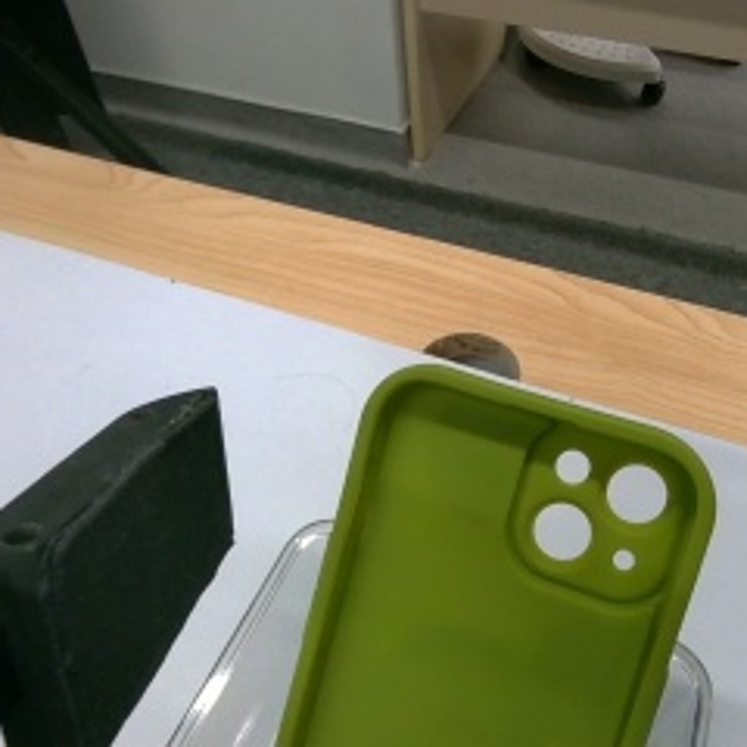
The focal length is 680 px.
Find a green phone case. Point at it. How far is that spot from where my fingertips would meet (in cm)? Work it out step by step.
Where the fingertips would meet: pixel (522, 411), depth ~ 11.2 cm
Green phone case: pixel (496, 624), depth ~ 14.8 cm
Ahead = object depth - fingertip depth = 14.8 - 11.2 = 3.6 cm
Right of the fingertips ~ -0.3 cm
Down from the fingertips ~ 4.9 cm
Straight-line distance = sqrt(ahead**2 + right**2 + down**2) = sqrt(3.6**2 + (-0.3)**2 + 4.9**2) = 6.1 cm
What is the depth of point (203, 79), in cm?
153.9
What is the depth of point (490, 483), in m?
0.15
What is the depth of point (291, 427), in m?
0.27
